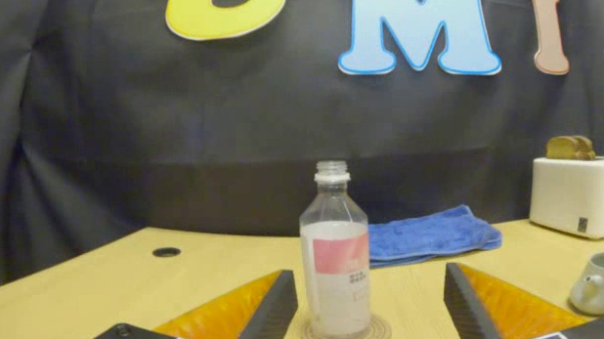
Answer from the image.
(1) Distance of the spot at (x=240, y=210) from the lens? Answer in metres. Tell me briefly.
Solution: About 0.679 m from the camera.
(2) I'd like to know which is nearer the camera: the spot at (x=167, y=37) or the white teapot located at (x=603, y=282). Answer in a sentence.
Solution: That's the white teapot located at (x=603, y=282).
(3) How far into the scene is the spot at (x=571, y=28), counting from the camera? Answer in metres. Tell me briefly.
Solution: Approximately 0.548 m.
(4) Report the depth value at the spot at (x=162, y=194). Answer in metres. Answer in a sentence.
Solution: The spot at (x=162, y=194) sits about 0.691 m away.
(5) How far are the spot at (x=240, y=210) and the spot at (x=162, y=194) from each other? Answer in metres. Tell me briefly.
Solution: About 0.199 m.
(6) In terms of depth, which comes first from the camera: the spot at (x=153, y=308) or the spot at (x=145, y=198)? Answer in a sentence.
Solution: The spot at (x=153, y=308) is nearer the lens.
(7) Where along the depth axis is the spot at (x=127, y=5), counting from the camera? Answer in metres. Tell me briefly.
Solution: Somewhere near 0.642 m.
